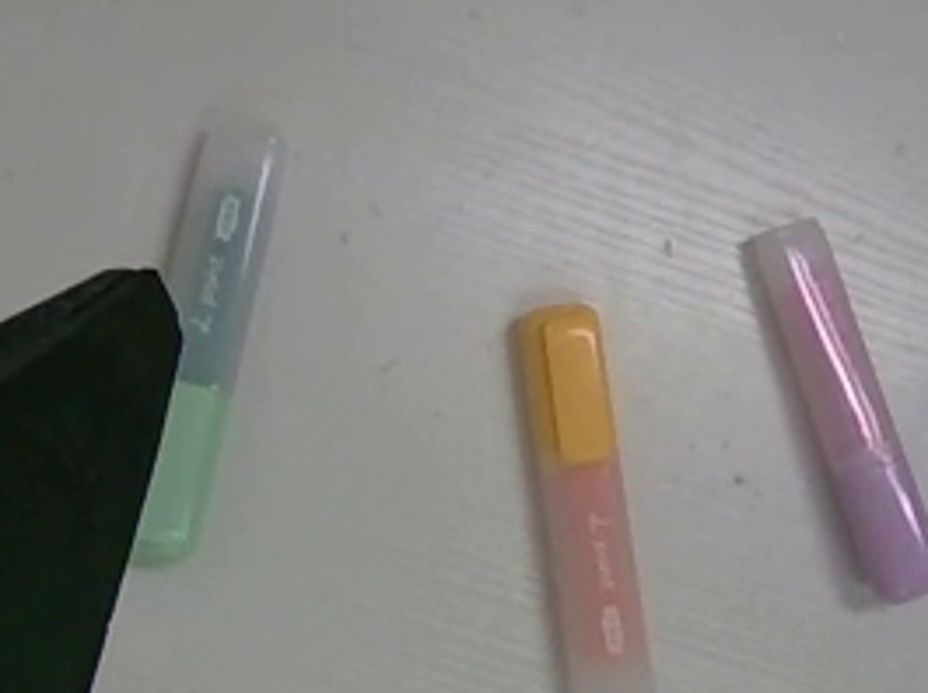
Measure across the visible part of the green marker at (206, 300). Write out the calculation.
Real span ≈ 12.1 cm
Endpoints: (149, 564), (245, 122)
Span in the image = sqrt((245 - 149)^2 + (564 - 122)^2) = 452 px
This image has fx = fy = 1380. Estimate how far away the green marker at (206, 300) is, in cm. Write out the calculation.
Depth = focal length * real span / span in the image = 1380 * 12.1 / 452 = 36.9 cm
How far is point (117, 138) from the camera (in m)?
0.381
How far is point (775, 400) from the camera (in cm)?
42.0
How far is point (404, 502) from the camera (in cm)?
38.1
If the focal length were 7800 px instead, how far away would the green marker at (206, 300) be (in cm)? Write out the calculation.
Depth = focal length * real span / span in the image = 7800 * 12.1 / 452 = 208.8 cm
